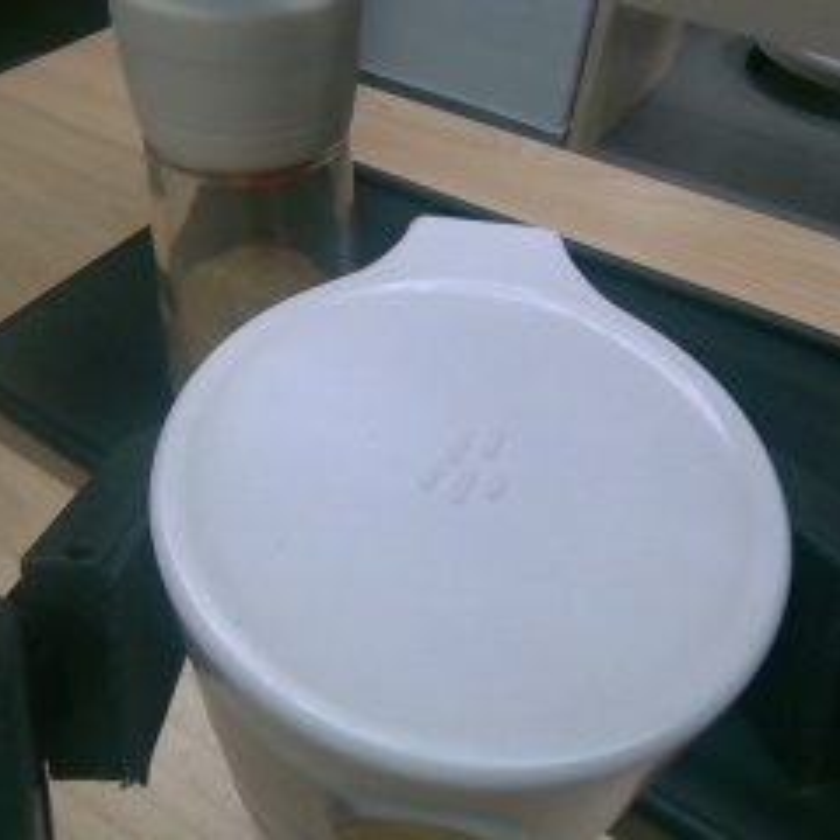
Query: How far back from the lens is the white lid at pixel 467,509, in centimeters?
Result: 7.4cm
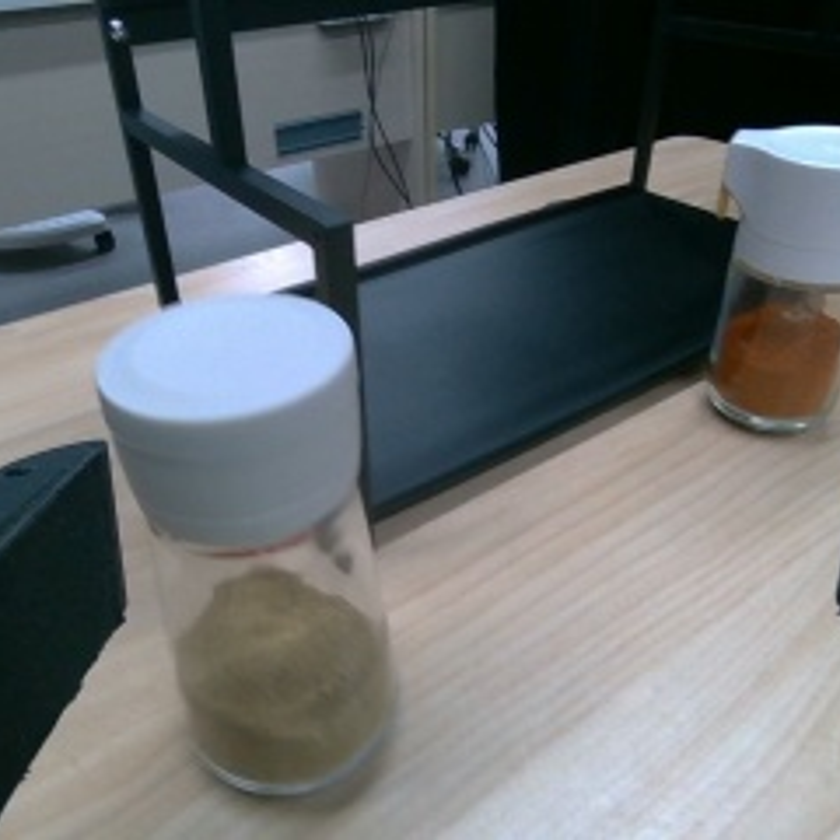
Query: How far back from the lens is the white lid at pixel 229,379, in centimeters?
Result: 18.0cm
